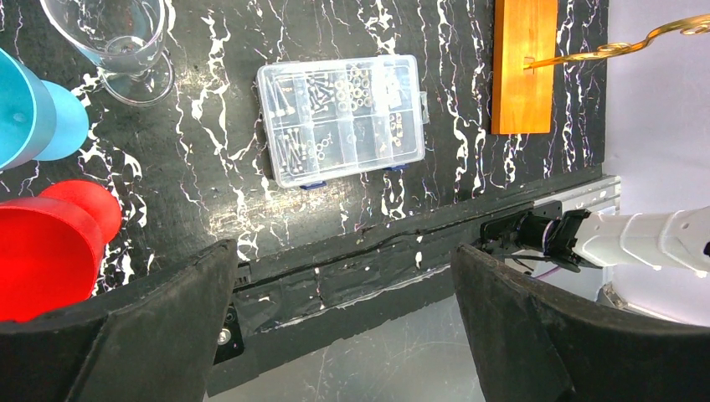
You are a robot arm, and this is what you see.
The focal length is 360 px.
For the fingertips to be even with the red cup at (x=42, y=251), the arm must advance 5.5 cm.
To bring the tool in line with the red cup at (x=42, y=251), nudge it left.
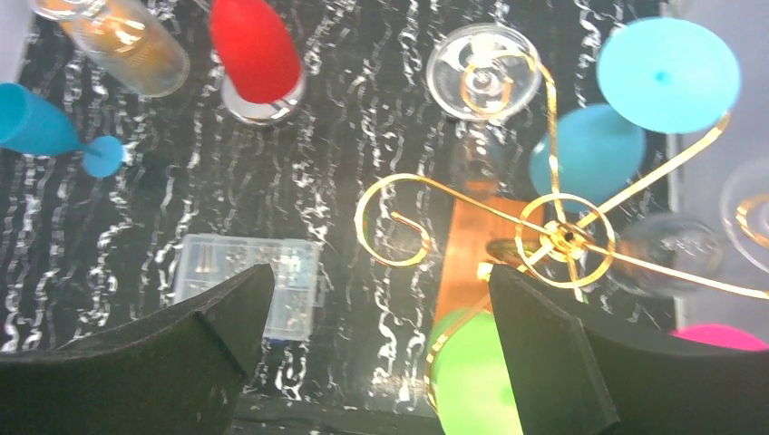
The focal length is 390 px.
For the fingertips to be even with the gold rack at (x=564, y=236), the arm must advance 6.0 cm.
To bring the tool in line with the gold rack at (x=564, y=236), nudge it right.
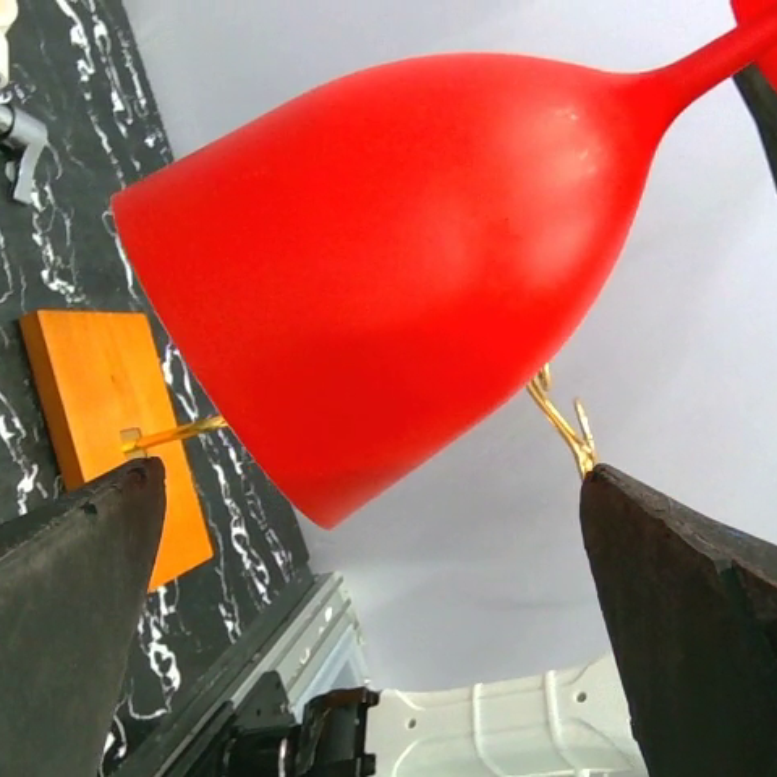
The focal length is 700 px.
For the fingertips to be even with the red bowl at (x=403, y=274), the arm must advance 1.4 cm.
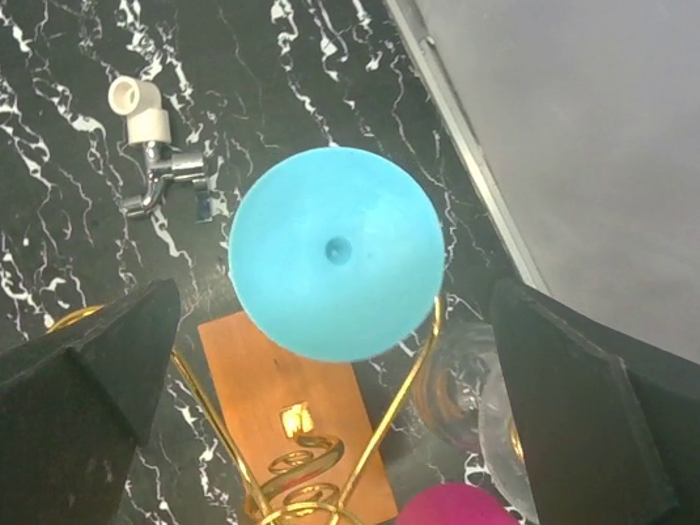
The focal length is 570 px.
For the fingertips to be even with the small tap fitting at (x=152, y=152), the arm must advance 29.7 cm.
